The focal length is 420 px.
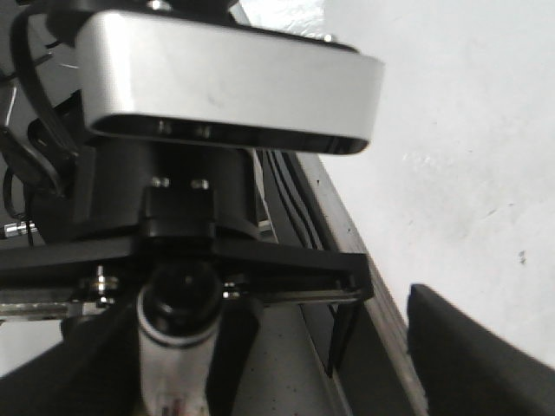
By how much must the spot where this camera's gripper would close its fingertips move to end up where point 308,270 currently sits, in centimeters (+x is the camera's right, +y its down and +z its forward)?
(0.9, -0.8, 2.6)

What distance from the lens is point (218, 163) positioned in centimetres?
13.8

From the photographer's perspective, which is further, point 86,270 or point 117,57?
point 86,270

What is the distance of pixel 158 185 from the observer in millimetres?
128

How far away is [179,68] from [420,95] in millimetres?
292

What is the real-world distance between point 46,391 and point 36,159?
0.859 feet

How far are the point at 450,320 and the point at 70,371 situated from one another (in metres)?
0.073

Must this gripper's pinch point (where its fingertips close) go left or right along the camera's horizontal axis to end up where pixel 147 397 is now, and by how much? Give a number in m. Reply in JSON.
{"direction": "left", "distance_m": 0.032}

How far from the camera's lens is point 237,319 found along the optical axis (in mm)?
139

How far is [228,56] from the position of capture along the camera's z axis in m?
0.105

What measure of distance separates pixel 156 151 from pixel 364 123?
64 millimetres

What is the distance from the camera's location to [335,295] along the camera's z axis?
14.9cm

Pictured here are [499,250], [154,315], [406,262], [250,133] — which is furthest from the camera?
[406,262]

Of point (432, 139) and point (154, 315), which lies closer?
point (154, 315)

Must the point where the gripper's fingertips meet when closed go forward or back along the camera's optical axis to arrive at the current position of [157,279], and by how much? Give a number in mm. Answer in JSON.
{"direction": "back", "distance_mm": 26}

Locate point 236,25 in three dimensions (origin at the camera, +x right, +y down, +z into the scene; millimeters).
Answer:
(-11, -43, 105)

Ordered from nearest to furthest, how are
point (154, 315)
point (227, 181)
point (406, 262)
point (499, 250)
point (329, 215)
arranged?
point (154, 315)
point (227, 181)
point (499, 250)
point (406, 262)
point (329, 215)

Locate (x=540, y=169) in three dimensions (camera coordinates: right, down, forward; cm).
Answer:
(16.0, -1.8, 26.5)

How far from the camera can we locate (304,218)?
16.12 inches

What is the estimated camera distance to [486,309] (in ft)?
0.855

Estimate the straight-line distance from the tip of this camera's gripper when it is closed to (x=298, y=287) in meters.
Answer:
0.030

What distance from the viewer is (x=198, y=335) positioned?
8.9cm

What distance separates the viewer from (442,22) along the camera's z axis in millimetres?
361

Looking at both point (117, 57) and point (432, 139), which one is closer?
point (117, 57)

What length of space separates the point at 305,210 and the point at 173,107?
329mm

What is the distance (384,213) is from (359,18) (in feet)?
0.754

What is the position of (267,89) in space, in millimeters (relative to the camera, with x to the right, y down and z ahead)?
(-3, -28, 109)
